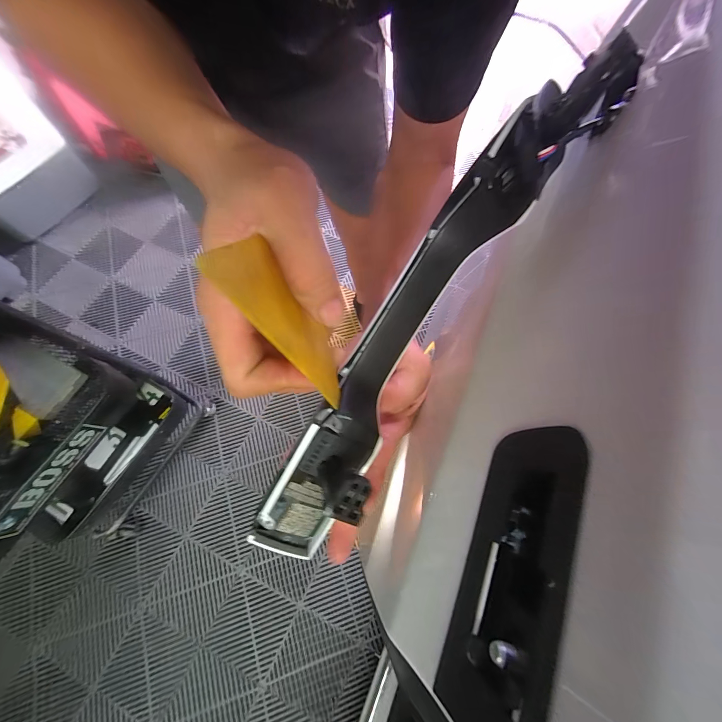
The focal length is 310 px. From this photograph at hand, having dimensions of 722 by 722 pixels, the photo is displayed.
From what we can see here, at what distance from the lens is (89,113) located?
128.1 centimetres

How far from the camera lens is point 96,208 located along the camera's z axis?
1.25 m

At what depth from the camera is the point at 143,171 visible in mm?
1291

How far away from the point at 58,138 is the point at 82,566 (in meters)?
1.39

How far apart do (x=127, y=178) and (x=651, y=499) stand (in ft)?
5.84

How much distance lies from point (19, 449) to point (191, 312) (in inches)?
27.57

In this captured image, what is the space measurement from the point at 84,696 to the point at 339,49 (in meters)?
1.51

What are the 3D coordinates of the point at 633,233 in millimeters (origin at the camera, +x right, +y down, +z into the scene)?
(89, -42, 100)

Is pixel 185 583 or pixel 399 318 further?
pixel 185 583

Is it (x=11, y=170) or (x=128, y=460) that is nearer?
(x=128, y=460)

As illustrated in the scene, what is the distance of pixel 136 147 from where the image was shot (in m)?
1.28

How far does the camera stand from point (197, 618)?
2.794ft

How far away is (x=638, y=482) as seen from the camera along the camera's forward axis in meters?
0.06

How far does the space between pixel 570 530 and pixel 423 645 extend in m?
0.08

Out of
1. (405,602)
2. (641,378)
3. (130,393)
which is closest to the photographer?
(641,378)

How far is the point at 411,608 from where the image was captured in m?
0.13

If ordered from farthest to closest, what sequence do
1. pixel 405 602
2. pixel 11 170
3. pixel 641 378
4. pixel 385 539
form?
pixel 11 170
pixel 385 539
pixel 405 602
pixel 641 378

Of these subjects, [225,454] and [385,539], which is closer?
[385,539]

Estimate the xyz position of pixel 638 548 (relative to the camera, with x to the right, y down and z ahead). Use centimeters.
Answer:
(5.7, 3.9, 6.3)

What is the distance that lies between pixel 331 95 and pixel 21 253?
57.45 inches

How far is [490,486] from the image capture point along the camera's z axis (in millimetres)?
117

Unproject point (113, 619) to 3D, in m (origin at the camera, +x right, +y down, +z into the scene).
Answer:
(-0.686, 0.716, 0.847)

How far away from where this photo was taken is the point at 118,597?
0.86 metres
